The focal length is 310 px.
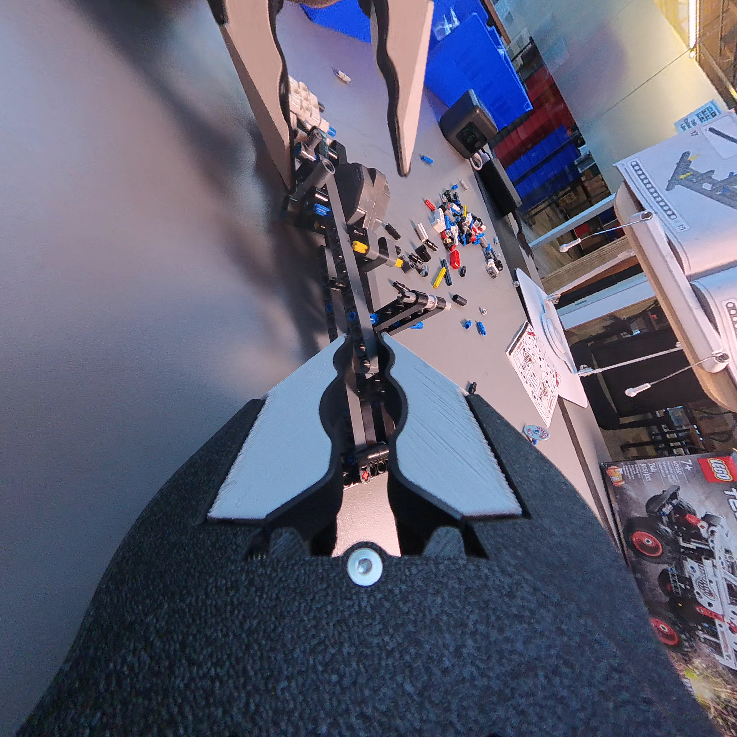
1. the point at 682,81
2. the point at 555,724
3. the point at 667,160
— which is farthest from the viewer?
the point at 682,81

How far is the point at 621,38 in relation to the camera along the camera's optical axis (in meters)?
3.278

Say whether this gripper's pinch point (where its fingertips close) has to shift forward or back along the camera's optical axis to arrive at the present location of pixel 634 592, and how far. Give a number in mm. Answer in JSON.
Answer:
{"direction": "back", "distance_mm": 101}

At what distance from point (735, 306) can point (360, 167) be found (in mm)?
452

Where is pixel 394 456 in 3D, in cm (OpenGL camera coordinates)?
(0.6, -2.1, -7.5)

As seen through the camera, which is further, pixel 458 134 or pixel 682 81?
pixel 682 81

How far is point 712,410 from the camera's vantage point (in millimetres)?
2776

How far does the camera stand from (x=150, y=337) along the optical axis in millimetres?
120

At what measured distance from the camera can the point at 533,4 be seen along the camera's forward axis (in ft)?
12.746

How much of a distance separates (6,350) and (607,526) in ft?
1.819

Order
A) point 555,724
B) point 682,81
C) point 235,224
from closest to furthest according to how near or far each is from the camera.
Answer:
point 555,724 → point 235,224 → point 682,81

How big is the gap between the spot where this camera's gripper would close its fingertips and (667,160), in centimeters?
52.6

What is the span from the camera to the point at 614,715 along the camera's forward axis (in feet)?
0.124

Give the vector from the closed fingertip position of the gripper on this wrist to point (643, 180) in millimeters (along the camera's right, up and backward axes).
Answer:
(361, 233, -254)

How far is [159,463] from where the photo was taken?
0.108 metres

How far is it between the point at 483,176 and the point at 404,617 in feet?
2.273

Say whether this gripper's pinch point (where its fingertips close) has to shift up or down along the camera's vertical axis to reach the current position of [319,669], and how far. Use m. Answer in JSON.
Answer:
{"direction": "down", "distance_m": 0.054}

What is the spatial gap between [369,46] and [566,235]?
5.856 metres

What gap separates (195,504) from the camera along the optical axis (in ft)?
0.214

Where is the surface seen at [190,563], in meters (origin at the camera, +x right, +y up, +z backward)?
(-0.032, -0.035, -0.056)

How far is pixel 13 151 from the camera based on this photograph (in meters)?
0.110

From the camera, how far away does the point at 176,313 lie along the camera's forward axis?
12.9 centimetres

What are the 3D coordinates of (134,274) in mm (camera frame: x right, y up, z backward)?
(-93, 38, -123)

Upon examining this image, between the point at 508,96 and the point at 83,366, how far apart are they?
2.600 ft

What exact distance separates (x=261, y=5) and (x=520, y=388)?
0.361 meters

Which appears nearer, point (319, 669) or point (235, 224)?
point (319, 669)

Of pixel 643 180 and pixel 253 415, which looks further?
pixel 643 180
